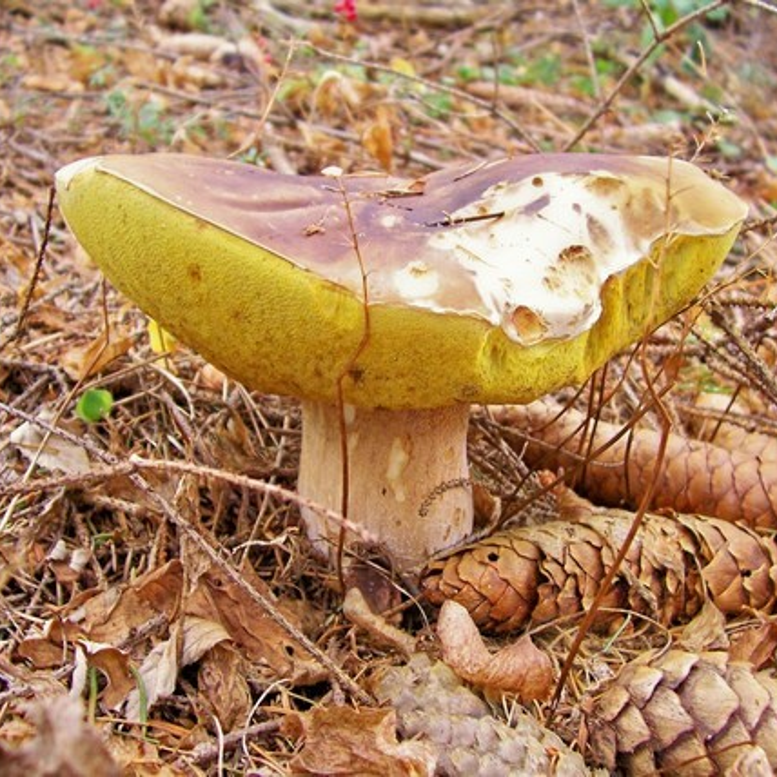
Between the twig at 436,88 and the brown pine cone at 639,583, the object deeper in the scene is the twig.
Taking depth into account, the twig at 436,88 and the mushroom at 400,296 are 29.4 cm apart.
